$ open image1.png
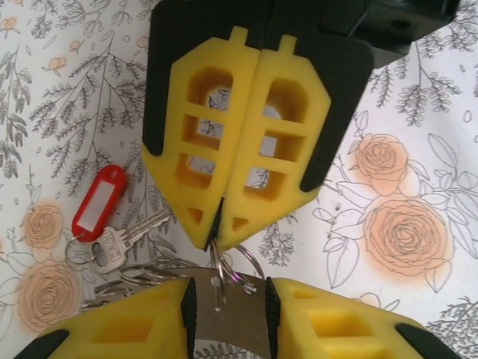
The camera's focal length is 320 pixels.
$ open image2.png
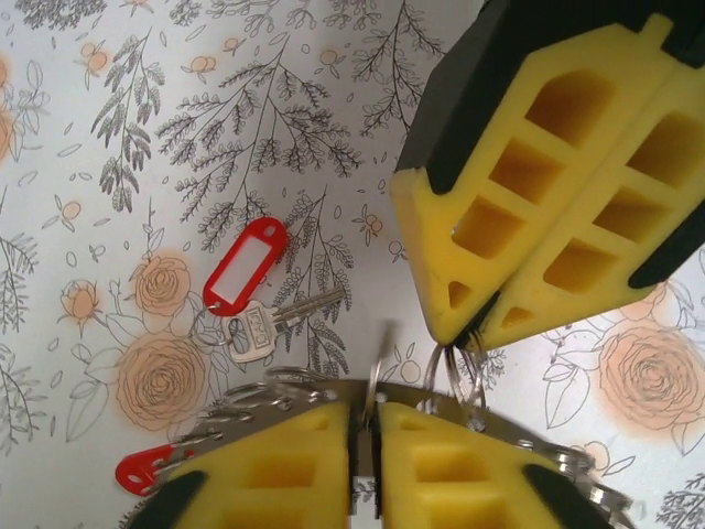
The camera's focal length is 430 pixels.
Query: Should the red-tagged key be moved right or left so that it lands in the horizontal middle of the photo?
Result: Right.
